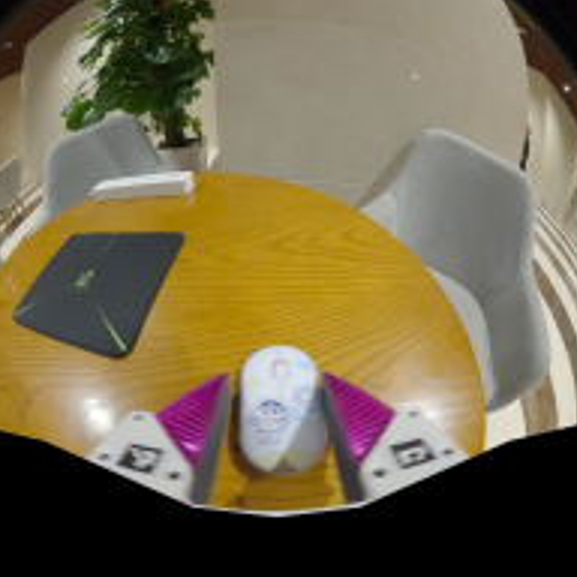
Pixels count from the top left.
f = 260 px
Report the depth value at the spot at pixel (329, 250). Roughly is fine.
approx. 33 cm
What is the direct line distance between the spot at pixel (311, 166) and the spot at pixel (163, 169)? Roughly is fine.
approx. 58 cm
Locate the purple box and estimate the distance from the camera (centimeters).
purple box not visible
